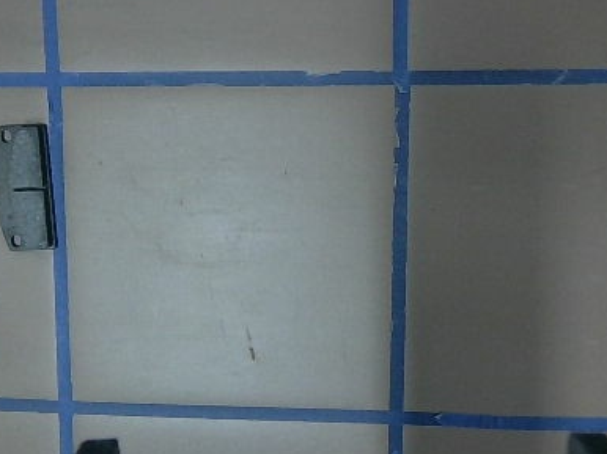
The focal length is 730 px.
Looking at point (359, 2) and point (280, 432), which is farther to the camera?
point (280, 432)

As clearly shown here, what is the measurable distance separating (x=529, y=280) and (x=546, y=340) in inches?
1.73

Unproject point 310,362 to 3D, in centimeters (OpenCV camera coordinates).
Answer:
(0.5, 9.6, 52.3)

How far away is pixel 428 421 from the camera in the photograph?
0.53m

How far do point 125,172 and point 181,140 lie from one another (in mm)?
46

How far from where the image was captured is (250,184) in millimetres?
503

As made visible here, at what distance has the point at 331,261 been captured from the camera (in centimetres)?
51.0

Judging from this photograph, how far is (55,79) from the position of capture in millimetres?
496

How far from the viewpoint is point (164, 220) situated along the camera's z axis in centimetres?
51.0

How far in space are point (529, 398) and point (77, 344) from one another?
0.32m

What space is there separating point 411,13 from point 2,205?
31.0cm

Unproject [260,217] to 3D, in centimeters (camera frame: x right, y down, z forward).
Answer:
(-3.0, -0.7, 50.7)

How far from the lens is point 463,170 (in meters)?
0.49

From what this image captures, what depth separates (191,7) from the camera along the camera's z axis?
0.48 meters

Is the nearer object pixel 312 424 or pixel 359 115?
pixel 359 115

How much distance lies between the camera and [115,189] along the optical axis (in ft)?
1.67

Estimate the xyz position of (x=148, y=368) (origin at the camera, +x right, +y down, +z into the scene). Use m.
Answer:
(-0.112, 0.102, 0.530)

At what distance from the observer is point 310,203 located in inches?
19.81

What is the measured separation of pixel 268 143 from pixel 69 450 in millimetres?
272

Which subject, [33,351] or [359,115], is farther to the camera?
[33,351]

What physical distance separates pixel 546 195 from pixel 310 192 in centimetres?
15.8
